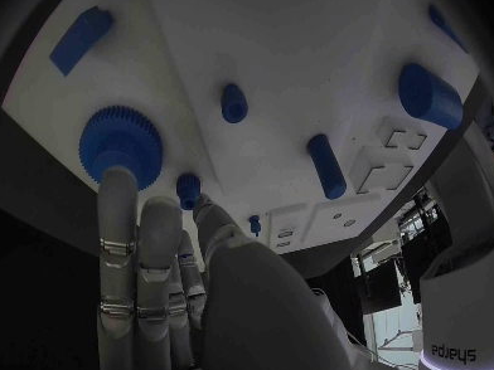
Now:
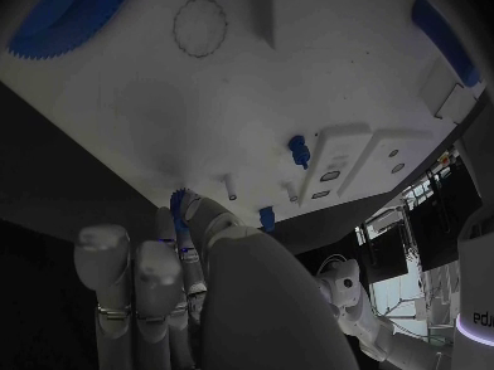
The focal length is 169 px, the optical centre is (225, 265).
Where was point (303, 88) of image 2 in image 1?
[248, 196]
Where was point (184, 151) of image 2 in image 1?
[184, 226]
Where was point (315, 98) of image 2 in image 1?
[258, 199]
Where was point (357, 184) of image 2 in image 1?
[313, 236]
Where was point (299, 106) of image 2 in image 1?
[248, 204]
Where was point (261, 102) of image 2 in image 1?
[225, 205]
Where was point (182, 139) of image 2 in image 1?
[183, 221]
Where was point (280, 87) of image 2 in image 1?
[234, 198]
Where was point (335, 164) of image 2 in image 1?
[286, 228]
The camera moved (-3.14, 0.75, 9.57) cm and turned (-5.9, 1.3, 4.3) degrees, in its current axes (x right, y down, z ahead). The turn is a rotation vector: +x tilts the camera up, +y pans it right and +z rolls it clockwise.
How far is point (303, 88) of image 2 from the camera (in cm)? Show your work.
In image 1: (248, 196)
Lens distortion: too large to triangulate
Depth ~ 7.6 cm
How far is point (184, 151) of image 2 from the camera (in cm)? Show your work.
In image 1: (184, 226)
Lens distortion: too large to triangulate
Depth ~ 10.8 cm
